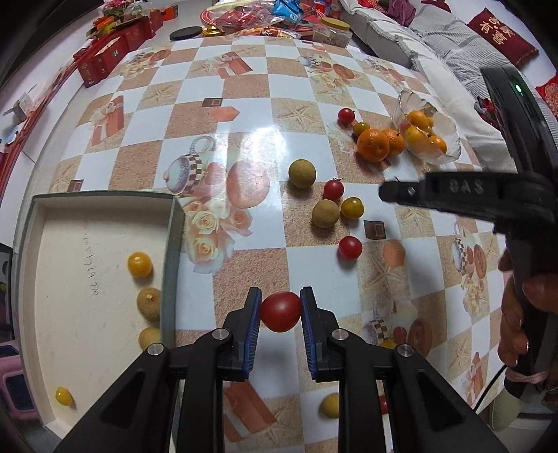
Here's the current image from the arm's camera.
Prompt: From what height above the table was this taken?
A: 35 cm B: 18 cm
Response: B: 18 cm

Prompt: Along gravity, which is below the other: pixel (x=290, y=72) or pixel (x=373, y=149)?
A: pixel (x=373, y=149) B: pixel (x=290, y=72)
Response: B: pixel (x=290, y=72)

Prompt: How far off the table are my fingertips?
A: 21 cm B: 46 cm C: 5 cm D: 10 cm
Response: C: 5 cm

